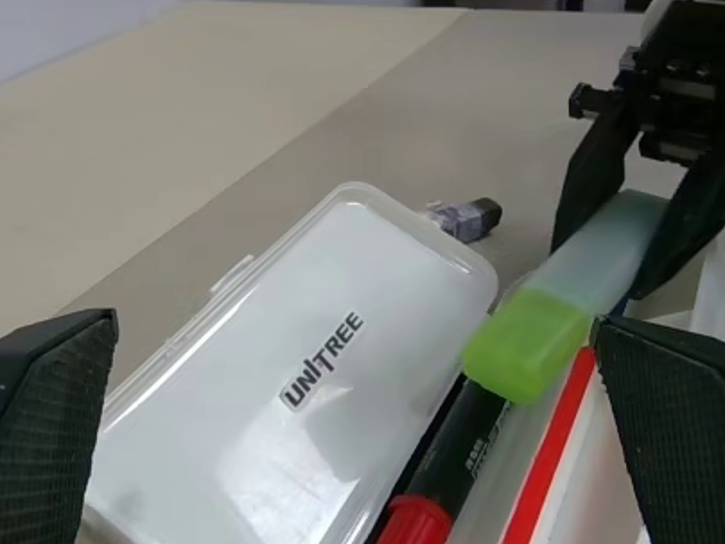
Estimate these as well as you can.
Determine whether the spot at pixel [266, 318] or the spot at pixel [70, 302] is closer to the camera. the spot at pixel [266, 318]
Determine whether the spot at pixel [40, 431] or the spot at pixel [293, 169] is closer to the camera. the spot at pixel [40, 431]
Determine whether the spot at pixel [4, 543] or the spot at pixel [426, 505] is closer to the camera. the spot at pixel [4, 543]
